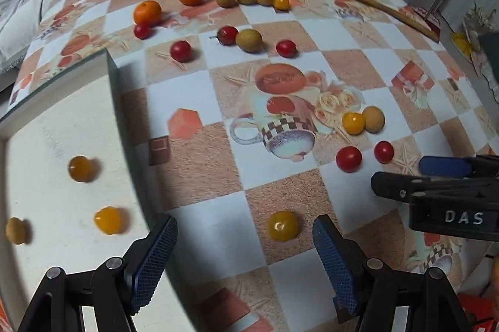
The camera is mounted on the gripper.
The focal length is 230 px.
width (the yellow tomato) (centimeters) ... 2.4
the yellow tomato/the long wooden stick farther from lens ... long wooden stick
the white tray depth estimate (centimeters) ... 19.2
